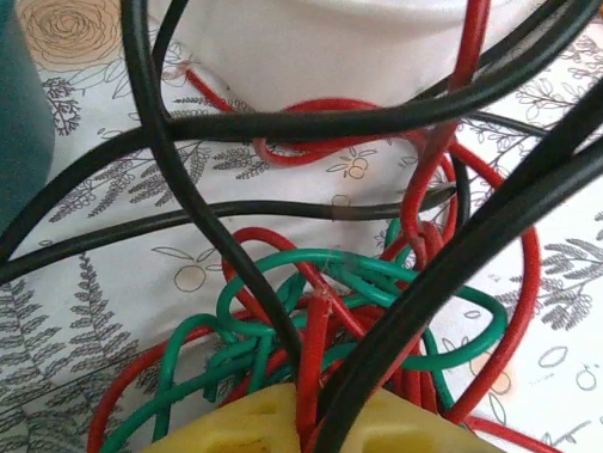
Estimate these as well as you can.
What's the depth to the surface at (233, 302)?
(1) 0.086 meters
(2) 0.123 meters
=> 2
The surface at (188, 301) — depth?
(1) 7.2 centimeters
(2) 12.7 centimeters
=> 2
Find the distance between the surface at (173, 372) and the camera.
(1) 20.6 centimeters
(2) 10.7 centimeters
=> 2
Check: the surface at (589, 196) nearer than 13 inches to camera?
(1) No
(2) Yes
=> 2
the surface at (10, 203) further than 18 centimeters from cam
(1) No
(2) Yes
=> 1
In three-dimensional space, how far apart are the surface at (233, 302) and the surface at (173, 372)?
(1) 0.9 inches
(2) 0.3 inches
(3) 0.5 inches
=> 1
